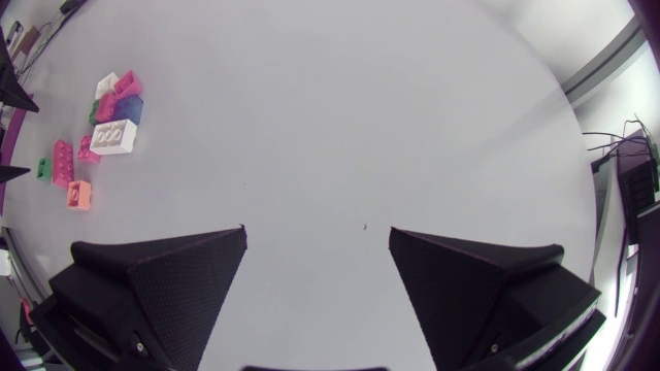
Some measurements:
* **relative depth the spot at pixel 317,28 wrt the spot at pixel 338,166 (inches):** 2
* **relative depth the spot at pixel 260,86 wrt the spot at pixel 219,253 (inches):** 5
* **relative depth the spot at pixel 359,13 wrt the spot at pixel 218,76 (inches):** 2
* **the spot at pixel 319,188 depth estimate (inches):** 8
* **the spot at pixel 218,76 / the spot at pixel 317,28 distance (inches):** 5
